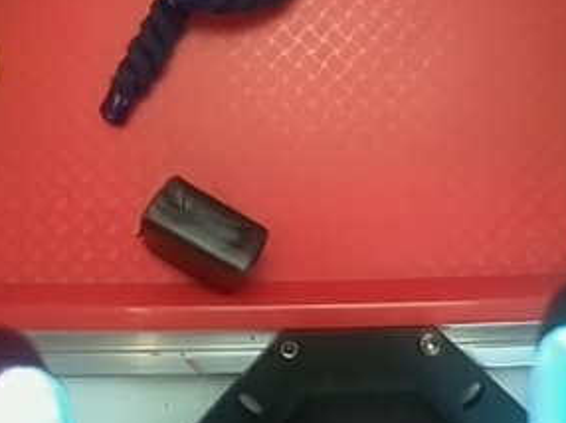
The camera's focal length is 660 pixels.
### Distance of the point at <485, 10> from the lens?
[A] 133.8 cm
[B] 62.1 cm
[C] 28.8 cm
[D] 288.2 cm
C

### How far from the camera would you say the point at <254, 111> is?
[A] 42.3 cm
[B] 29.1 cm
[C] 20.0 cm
B

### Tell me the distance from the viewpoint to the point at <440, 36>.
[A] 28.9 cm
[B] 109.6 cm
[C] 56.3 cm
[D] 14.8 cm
A

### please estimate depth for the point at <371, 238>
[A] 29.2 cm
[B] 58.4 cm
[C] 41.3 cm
A

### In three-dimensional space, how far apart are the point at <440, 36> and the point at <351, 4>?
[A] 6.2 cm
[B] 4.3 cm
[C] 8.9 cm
B

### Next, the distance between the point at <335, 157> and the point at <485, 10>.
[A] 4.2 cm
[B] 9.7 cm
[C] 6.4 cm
B

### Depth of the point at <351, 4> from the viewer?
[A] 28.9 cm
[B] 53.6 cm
A

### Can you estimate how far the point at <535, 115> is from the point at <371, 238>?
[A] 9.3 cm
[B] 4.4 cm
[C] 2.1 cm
A

